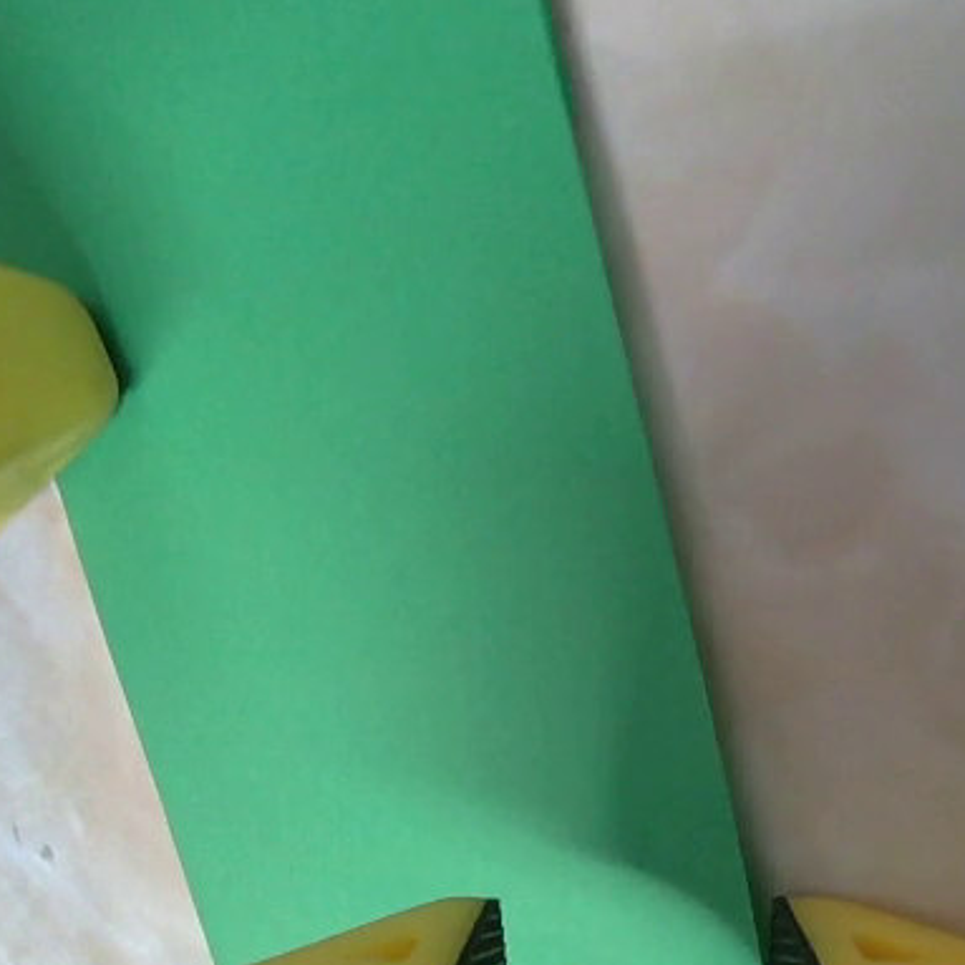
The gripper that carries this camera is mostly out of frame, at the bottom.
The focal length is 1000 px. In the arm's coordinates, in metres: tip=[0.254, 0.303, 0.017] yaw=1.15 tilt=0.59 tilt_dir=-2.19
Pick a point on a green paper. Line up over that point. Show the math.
Green paper: pixel (366, 502)
Spot straight below the gripper: (673, 908)
Error right in the image ≈ -0.037 m
Error up in the image ≈ 0.036 m
Image right, in the arm's axes = (cos(yaw), sin(yaw)) = (cos(1.15), sin(1.15)) = (0.408, 0.913)
Image up, in the arm's axes = (-sin(yaw), cos(yaw)) = (-0.913, 0.408)
Move = error right × image right + error up × image up = -0.037 × (0.408, 0.913) + 0.036 × (-0.913, 0.408) = (-0.048, -0.019) m
Target = tip + move = (0.254, 0.303) + (-0.048, -0.019) = (0.206, 0.284) m
Length of the move = √((-0.048)² + (-0.019)²) = 0.052 m
Lined up before moving (within 0.02 m)? 0.052 ≥ 0.02, so no
